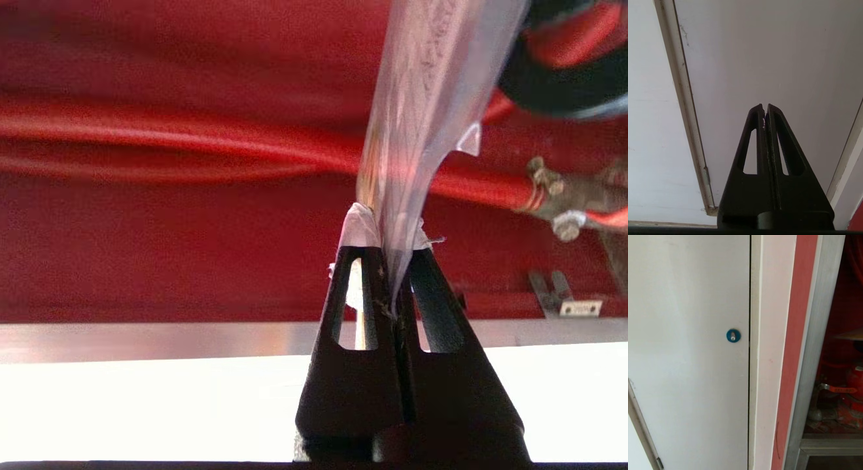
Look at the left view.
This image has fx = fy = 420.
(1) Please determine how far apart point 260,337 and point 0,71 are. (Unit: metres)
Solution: 0.220 metres
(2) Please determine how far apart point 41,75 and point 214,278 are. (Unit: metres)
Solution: 0.162 metres
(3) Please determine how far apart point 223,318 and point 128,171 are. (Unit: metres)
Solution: 0.116 metres
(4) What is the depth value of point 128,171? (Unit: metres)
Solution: 0.287 metres
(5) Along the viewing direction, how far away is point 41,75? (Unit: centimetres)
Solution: 27.0 centimetres
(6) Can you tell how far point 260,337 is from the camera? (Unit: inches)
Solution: 10.0 inches
